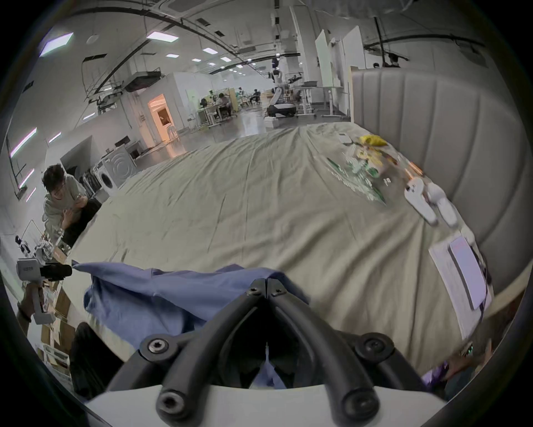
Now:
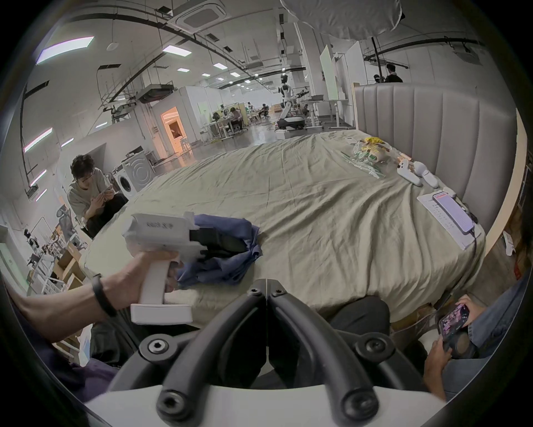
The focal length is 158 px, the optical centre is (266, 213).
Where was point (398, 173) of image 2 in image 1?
[406, 198]
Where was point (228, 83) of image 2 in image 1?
[219, 68]
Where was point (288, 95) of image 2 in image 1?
[279, 81]
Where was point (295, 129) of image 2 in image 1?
[285, 116]
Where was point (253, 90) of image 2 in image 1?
[246, 75]
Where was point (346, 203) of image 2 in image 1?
[319, 264]
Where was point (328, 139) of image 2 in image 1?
[315, 134]
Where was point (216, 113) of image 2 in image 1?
[203, 100]
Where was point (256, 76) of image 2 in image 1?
[249, 61]
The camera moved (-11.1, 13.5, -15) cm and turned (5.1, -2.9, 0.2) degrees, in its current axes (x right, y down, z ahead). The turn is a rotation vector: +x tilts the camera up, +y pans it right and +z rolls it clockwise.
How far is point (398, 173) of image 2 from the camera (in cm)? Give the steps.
Same point in image 1: (406, 198)
Lens distortion: too large to triangulate
Estimated depth ≈ 43.4 cm
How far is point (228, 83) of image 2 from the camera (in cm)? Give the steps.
Same point in image 1: (219, 68)
Lens distortion: too large to triangulate
Estimated depth ≈ 562.5 cm
